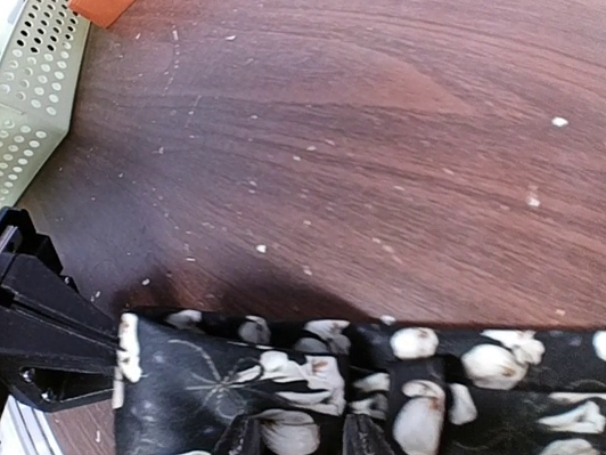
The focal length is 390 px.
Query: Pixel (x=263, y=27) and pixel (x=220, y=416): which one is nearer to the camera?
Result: Pixel (x=220, y=416).
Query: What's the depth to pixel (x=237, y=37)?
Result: 7.1 in.
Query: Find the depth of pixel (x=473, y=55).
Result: 4.4 in.
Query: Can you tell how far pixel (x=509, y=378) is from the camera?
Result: 3.3 in.
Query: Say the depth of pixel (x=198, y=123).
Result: 7.1 in.
